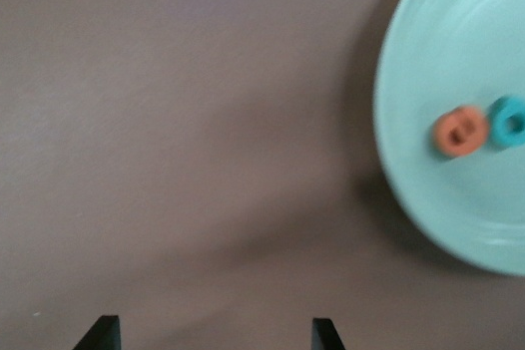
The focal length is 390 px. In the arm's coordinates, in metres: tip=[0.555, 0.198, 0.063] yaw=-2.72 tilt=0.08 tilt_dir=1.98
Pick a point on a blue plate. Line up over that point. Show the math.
Blue plate: pixel (473, 37)
Spot straight below the gripper: (224, 268)
Gap right in the picture ≈ 0.135 m
Gap up in the picture ≈ 0.129 m
Picture right, in the arm's axes = (cos(yaw), sin(yaw)) = (cos(-2.72), sin(-2.72)) = (-0.912, -0.409)
Picture up, in the arm's axes = (-sin(yaw), cos(yaw)) = (0.409, -0.912)
Move = gap right × picture right + gap up × picture up = 0.135 × (-0.912, -0.409) + 0.129 × (0.409, -0.912) = (-0.070, -0.173) m
Target = tip + move = (0.555, 0.198) + (-0.070, -0.173) = (0.485, 0.025) m
Distance to move = √((-0.070)² + (-0.173)²) = 0.187 m
Lined up to begin with (within 0.02 m)? 0.187 ≥ 0.02, so no
